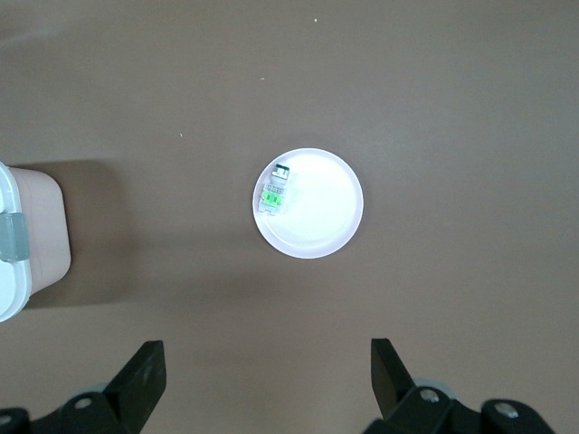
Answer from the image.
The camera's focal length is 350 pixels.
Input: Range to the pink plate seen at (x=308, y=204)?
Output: Approximately 60.0 centimetres
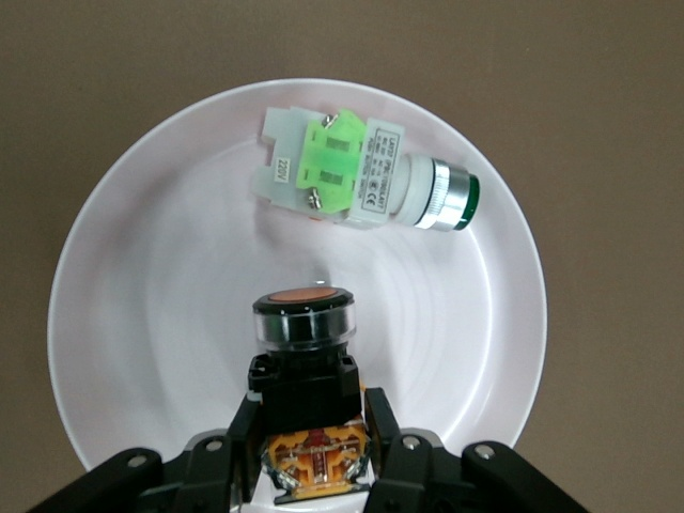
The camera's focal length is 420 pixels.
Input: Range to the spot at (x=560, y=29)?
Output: Approximately 19.0 centimetres
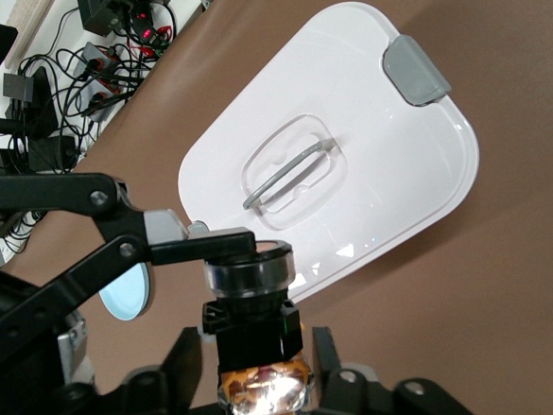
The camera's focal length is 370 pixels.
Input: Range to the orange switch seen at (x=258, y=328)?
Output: Approximately 14.7 centimetres
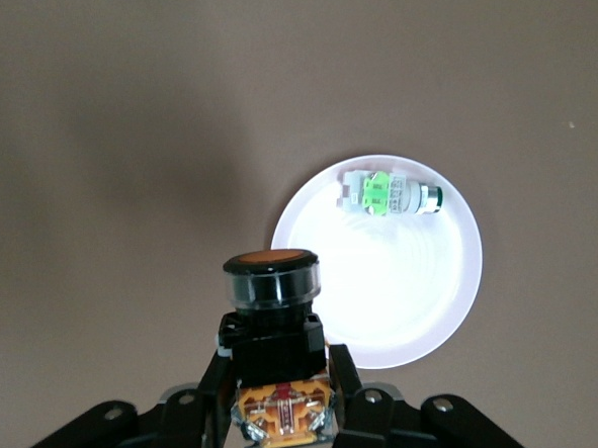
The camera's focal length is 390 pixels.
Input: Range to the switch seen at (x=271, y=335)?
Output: Approximately 13.3 centimetres
